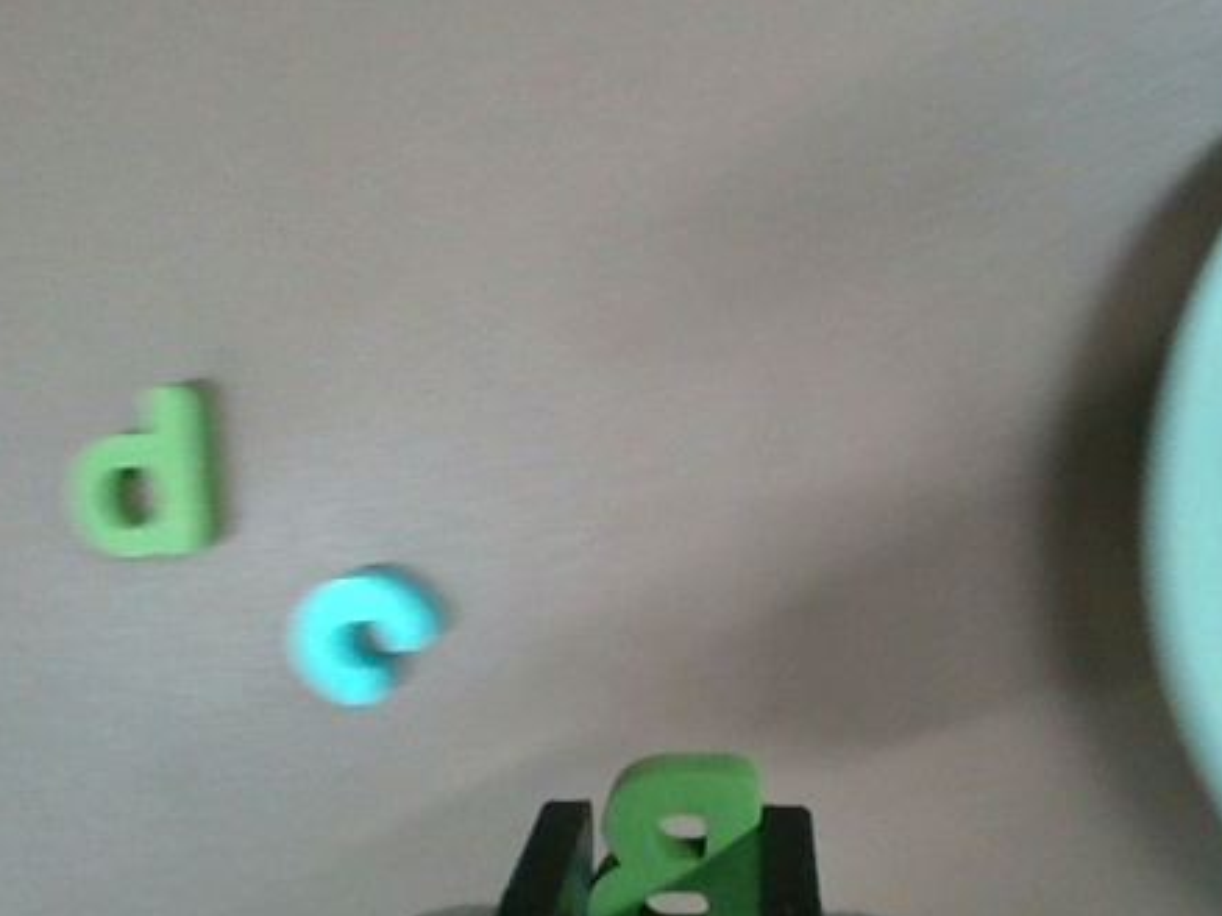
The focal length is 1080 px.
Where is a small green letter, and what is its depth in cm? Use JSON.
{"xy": [140, 485], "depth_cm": 21.0}
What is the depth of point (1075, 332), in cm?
20.6
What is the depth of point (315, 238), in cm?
20.5
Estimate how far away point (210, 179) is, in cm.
20.4
